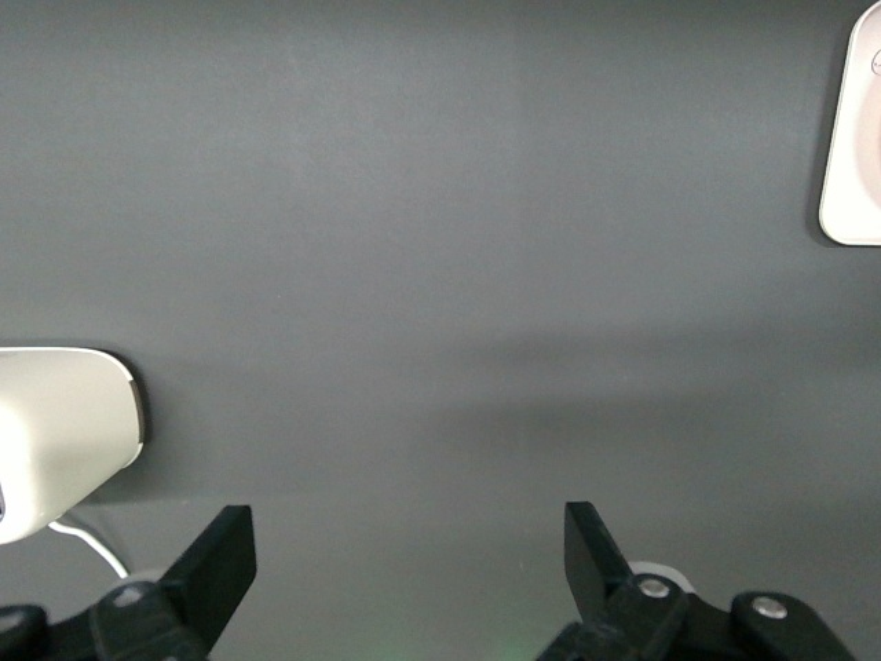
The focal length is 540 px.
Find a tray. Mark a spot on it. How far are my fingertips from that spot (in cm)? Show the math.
Where the fingertips would meet: at (411, 538), depth ≈ 16.4 cm
Tray: at (856, 167), depth ≈ 50.9 cm
Forward = object depth - fingertip depth = 50.9 - 16.4 = 34.5 cm
Right of the fingertips ≈ 40.7 cm
Down from the fingertips ≈ -22.5 cm
Straight-line distance = sqrt(forward^2 + right^2 + down^2) = sqrt(34.5^2 + 40.7^2 + (-22.5)^2) = 57.9 cm
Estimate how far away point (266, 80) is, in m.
0.495
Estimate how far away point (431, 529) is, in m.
0.604
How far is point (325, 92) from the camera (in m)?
0.498
